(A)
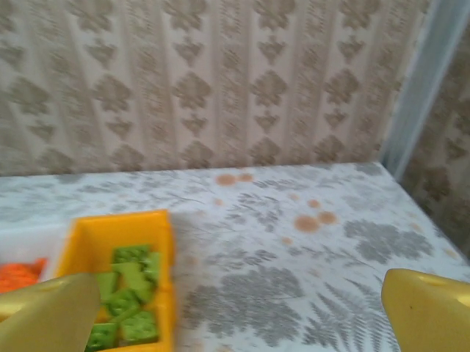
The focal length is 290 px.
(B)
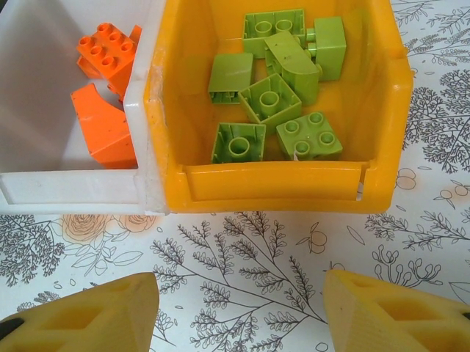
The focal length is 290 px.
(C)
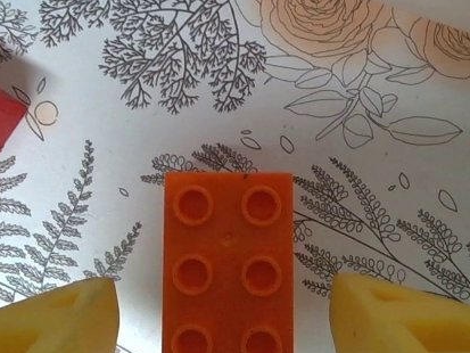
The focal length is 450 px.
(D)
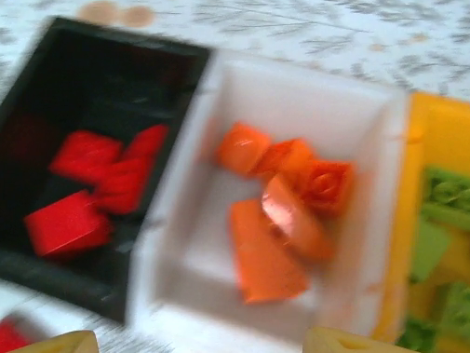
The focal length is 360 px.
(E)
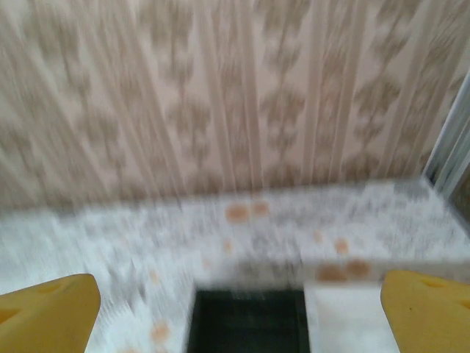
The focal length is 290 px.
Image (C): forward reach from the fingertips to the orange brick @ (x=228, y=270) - 9 millimetres.
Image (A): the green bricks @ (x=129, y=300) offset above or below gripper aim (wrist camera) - Down 205 millimetres.
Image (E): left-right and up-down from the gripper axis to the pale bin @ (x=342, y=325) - Right 128 millimetres; down 240 millimetres.
